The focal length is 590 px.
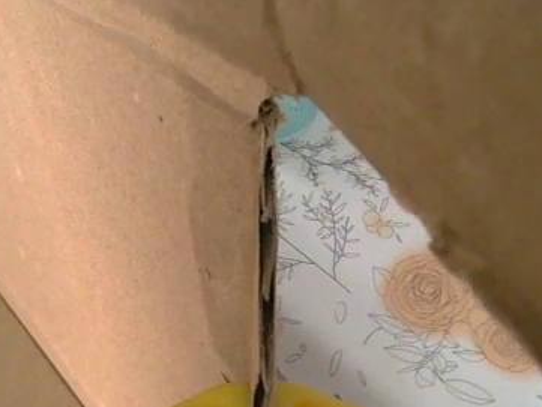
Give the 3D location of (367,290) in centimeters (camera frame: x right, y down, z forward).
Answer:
(4.7, 4.3, 29.1)

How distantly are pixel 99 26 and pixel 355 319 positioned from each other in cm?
22.6

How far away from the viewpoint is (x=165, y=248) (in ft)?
0.341

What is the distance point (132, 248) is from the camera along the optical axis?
116mm

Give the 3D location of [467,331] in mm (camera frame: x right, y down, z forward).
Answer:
(91, 59, 275)

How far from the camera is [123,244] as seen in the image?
118 millimetres

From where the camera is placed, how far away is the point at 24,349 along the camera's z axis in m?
0.291

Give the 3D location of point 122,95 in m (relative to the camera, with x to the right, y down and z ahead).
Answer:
(-0.023, -0.017, 0.089)

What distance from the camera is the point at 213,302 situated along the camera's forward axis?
9.9 centimetres

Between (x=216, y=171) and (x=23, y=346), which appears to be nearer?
(x=216, y=171)

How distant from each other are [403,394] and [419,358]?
18mm

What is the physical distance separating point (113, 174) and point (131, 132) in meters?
0.015

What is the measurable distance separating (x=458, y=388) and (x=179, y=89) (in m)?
0.229

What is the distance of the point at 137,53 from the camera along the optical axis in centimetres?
8.1

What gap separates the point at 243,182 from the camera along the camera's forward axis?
0.254 ft

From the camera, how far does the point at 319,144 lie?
0.339m

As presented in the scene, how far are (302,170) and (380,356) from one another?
0.112 m

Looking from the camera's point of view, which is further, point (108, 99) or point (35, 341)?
point (35, 341)

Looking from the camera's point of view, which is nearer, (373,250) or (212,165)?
(212,165)

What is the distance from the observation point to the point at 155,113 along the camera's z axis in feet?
0.280

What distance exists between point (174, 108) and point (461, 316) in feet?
0.764
